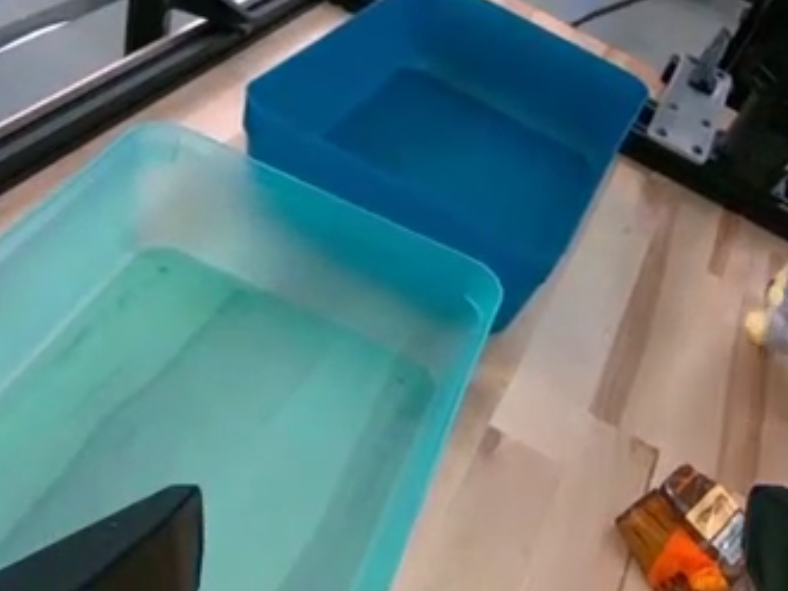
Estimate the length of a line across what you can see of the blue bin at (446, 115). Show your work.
Real size ≈ 20.3 cm
Edge pixels: (330, 35), (582, 215)
Size in pixels = √((582 − 330)² + (215 − 35)²) = 310 px
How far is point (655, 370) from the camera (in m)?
0.454
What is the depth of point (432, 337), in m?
0.392
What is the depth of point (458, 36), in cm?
57.9
